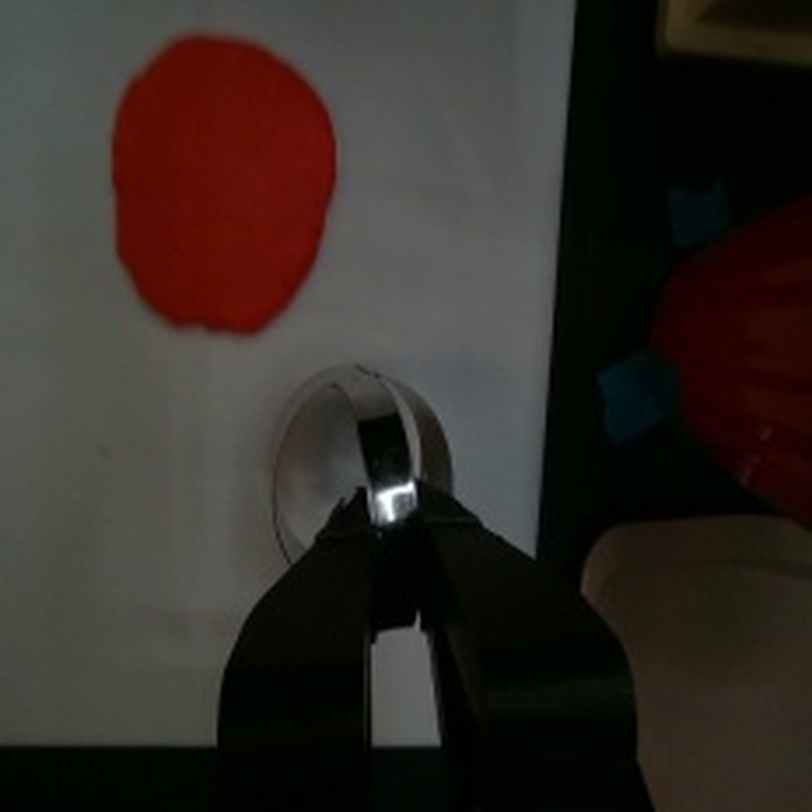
- Does the red dough measure less than 0.04 m from side to side? (Y/N)
- N.
- How far away does the red dough sit from the point where this was shot?
- 0.199 m.
- Measure how far the white board located at x=57, y=526 and the red dough located at x=225, y=183 are from each other.
- 0.118 m.
